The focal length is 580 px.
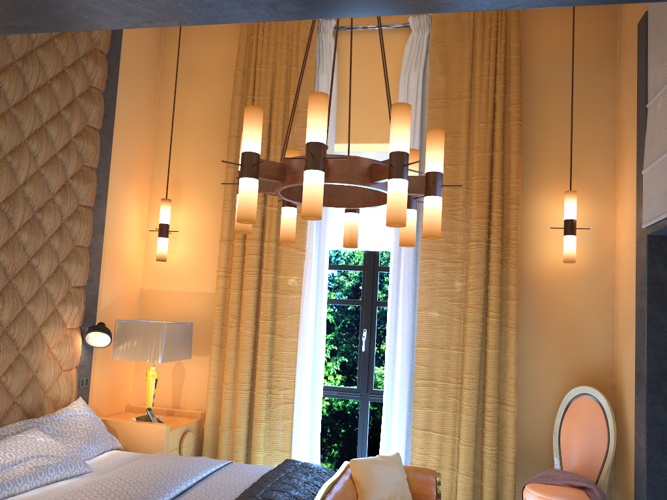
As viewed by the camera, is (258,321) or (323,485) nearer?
(323,485)

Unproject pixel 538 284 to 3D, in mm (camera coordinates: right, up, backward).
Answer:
(1583, -170, -4462)

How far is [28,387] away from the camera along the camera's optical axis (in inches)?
145

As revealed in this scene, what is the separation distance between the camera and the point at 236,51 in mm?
5171

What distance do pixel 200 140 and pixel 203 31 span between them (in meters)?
1.02

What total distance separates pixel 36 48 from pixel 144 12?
311cm

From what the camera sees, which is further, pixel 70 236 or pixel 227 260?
pixel 227 260

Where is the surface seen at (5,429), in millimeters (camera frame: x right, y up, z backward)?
(-1951, -995, -3435)

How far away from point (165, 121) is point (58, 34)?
4.75 feet

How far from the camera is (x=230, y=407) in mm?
4633

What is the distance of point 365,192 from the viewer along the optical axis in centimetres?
313

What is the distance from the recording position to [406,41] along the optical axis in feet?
16.0

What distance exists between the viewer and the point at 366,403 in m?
4.89

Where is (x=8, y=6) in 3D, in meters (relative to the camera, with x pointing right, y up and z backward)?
(-0.62, 0.49, -1.11)

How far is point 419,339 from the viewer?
4.46m

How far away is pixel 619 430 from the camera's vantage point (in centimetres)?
415

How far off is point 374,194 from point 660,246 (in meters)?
1.89

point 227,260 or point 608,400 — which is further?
point 227,260

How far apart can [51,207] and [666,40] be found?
3954 millimetres

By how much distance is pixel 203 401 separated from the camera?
4.90 meters

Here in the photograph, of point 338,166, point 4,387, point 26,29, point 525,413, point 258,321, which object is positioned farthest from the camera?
point 258,321

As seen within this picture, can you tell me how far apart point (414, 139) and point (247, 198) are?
95.0 inches

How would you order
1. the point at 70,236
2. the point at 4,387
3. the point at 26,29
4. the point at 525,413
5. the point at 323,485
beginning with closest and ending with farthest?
the point at 26,29 < the point at 323,485 < the point at 4,387 < the point at 70,236 < the point at 525,413
